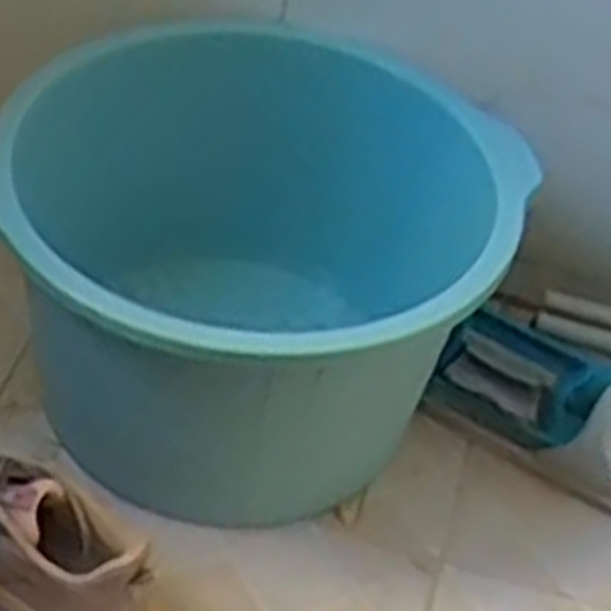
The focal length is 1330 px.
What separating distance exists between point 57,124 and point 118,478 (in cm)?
31.8

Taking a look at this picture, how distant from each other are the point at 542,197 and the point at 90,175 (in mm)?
388

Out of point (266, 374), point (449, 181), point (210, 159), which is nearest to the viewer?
point (266, 374)

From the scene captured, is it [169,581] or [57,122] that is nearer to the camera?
[169,581]

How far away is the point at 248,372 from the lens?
830 millimetres

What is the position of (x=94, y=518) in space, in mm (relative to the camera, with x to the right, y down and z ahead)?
(-139, 140, 862)

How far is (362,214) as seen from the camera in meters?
1.032

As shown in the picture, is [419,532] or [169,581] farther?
[419,532]

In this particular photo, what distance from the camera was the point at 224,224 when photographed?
3.646 ft

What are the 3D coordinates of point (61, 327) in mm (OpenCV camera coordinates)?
(-162, 14, 878)

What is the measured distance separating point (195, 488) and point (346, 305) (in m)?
0.208

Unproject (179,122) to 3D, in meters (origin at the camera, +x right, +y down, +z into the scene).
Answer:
(-0.102, -0.147, 1.085)

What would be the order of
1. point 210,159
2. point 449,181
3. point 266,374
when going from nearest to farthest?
1. point 266,374
2. point 449,181
3. point 210,159

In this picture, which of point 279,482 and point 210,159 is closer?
point 279,482

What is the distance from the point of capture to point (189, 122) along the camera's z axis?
108.2cm

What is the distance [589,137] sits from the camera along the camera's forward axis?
106.3 cm

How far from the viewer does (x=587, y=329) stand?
1094 mm

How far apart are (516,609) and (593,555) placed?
0.272ft

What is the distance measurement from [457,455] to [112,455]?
274 mm

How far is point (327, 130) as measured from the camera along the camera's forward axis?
102.7 cm

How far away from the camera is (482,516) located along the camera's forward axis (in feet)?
3.356

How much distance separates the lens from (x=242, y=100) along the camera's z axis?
104.9cm

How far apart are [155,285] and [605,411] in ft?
1.268
